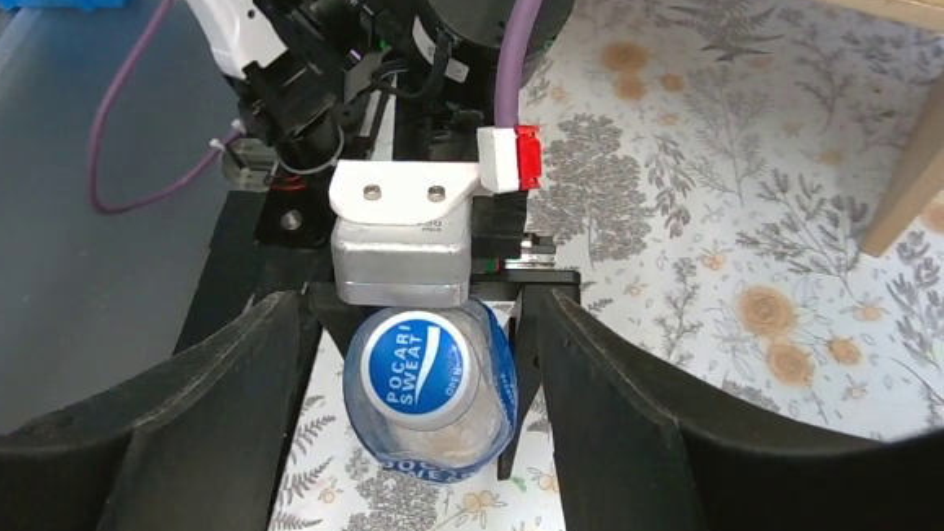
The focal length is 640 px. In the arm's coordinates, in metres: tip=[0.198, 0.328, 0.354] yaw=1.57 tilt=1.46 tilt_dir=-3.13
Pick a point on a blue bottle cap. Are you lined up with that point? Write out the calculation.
Blue bottle cap: at (419, 378)
Where the gripper would land, going straight down: (426, 334)
Offset right in the picture ≈ -0.002 m
Offset up in the picture ≈ -0.010 m
Picture right, in the arm's axes = (cos(yaw), sin(yaw)) = (cos(1.57), sin(1.57)) = (0.001, 1.000)
Picture up, in the arm's axes = (-sin(yaw), cos(yaw)) = (-1.000, 0.001)
Move = offset right × picture right + offset up × picture up = -0.002 × (0.001, 1.000) + (-0.010) × (-1.000, 0.001) = (0.010, -0.002) m
Target = tip + move = (0.198, 0.328) + (0.010, -0.002) = (0.208, 0.326) m
Distance to move = √(0.010² + (-0.002)²) = 0.010 m
Lined up (within 0.02 m)? 0.010 < 0.02, so yes
